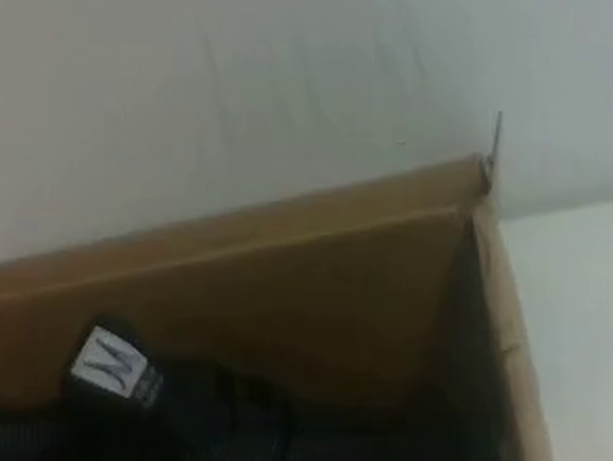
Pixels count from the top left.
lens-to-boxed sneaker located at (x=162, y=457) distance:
535 mm
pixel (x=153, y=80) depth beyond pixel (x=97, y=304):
162 mm
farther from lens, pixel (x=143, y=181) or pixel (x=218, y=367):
Pixel (x=143, y=181)
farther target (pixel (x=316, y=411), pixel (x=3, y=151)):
Pixel (x=3, y=151)
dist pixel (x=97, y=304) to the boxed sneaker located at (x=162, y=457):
89 mm
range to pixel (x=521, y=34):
724 mm
